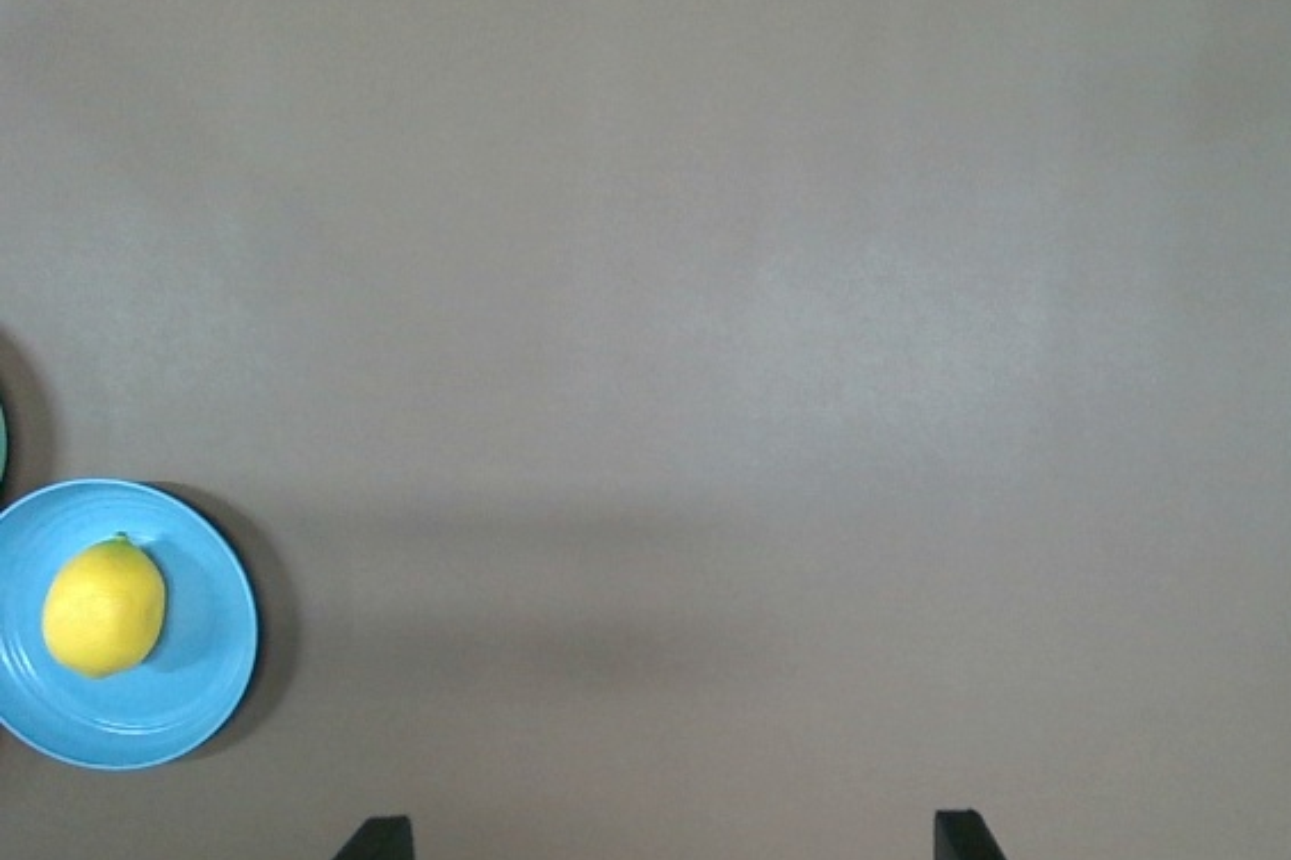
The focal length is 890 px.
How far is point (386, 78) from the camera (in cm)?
57.9
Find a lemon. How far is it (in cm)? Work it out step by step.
Pixel: (103, 607)
Opposite edges: (84, 550), (123, 669)
Apparent span = sqrt((123 - 84)^2 + (669 - 550)^2) = 125 px
Real span ≈ 8.0 cm
Depth = focal length * real span / apparent span = 890 * 8.0 / 125 = 57.0 cm
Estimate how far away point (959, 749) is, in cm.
62.3
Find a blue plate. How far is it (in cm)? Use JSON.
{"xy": [208, 637], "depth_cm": 60.8}
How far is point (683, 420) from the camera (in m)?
0.601
